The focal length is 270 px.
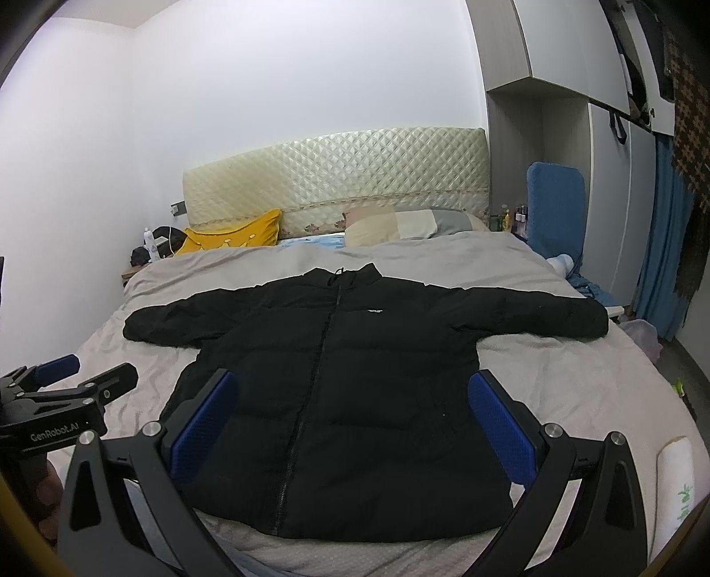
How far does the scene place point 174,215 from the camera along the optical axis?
1.54 m

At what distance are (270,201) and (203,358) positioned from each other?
1081mm

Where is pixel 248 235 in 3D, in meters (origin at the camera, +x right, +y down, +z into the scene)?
(-0.518, -0.293, 1.272)

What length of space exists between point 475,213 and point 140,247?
220.0 centimetres

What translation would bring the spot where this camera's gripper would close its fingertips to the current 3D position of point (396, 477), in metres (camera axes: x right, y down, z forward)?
(0.052, 0.187, 0.147)

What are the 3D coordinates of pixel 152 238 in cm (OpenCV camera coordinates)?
(-115.1, -32.0, 123.7)

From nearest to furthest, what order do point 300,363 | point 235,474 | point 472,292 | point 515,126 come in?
1. point 235,474
2. point 300,363
3. point 472,292
4. point 515,126

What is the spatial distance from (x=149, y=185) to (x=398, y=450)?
2.12 m

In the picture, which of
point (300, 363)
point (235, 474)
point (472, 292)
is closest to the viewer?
point (235, 474)

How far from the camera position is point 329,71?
1.10 meters

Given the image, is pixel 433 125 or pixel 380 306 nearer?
pixel 380 306

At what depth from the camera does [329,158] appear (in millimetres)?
1283

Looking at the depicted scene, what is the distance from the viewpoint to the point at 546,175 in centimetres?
84.5

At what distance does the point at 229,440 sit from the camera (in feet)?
1.09

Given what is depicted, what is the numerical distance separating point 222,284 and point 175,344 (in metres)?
0.35

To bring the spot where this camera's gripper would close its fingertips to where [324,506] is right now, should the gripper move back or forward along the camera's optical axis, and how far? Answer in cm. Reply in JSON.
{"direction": "forward", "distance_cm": 11.7}

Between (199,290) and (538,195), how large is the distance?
139.8 centimetres

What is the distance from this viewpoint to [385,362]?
458mm

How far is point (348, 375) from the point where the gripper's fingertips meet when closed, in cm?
32.4

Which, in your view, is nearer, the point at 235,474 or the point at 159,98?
the point at 235,474

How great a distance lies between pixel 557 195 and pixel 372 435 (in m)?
1.18

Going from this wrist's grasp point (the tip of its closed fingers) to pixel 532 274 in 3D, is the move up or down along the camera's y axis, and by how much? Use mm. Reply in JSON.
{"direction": "up", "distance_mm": 99}

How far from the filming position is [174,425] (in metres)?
0.07

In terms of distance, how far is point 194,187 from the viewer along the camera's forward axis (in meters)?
1.36

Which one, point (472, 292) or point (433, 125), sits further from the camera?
point (433, 125)

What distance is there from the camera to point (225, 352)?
534 mm

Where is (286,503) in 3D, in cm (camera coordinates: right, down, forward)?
(-7.9, 25.0, 25.0)
